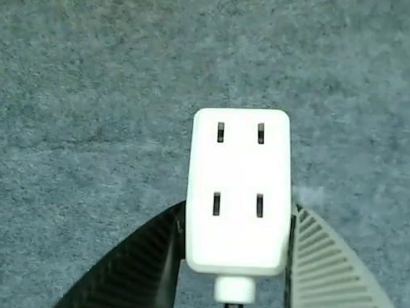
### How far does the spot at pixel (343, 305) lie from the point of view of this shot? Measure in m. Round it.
About 0.08 meters.

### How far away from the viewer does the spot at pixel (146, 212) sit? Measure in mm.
Roughly 235 millimeters from the viewpoint.

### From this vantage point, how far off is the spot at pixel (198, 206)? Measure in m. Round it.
The camera is 0.11 meters from the spot at pixel (198, 206).

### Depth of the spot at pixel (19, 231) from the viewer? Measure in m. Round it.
The depth is 0.25 meters.

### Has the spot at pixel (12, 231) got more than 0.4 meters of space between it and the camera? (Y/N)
N

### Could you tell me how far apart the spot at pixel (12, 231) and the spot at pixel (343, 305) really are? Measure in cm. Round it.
Looks like 23 centimeters.

